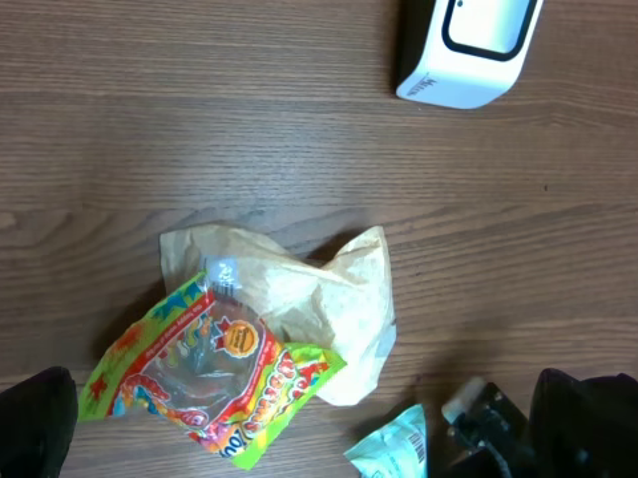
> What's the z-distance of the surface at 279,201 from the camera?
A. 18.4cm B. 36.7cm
B.
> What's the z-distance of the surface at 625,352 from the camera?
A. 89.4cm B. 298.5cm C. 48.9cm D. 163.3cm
C.
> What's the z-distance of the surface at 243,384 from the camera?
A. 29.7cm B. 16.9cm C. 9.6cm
A.
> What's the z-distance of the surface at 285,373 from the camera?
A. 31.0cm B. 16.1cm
A.
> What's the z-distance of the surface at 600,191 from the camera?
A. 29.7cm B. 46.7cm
B.
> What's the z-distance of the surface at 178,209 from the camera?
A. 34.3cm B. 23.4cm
A.
